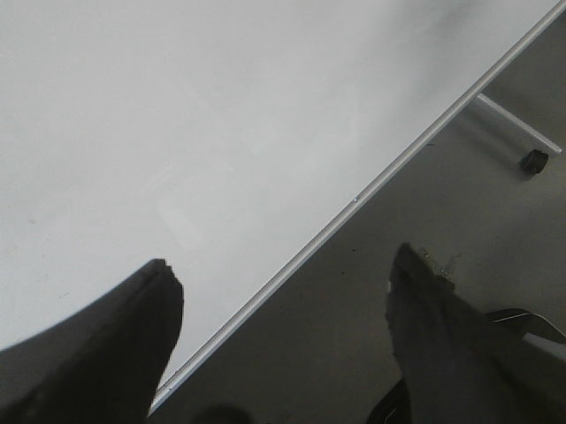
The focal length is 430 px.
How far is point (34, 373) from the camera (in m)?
0.066
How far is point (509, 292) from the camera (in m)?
1.098
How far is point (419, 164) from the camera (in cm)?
124.8
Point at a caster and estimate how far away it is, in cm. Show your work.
Pixel: (532, 159)
Opposite edges: (527, 154), (542, 170)
Size in pixels = sqrt((542 - 527)^2 + (170 - 154)^2) = 22 px
Real size ≈ 5.8 cm
Depth = focal length * real size / size in pixels = 430 * 5.8 / 22 = 113.4 cm
